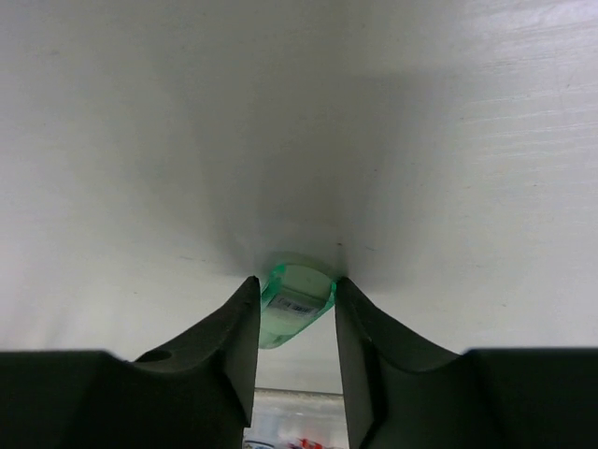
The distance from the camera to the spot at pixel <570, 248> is 11 cm.
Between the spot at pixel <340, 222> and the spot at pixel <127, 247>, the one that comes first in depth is the spot at pixel <340, 222>.
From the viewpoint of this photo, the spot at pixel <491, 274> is 13 cm away.
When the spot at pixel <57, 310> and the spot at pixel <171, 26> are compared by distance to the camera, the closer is the spot at pixel <171, 26>.
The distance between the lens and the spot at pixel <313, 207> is 11 cm.
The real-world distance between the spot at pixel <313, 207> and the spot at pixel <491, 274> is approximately 7 cm.
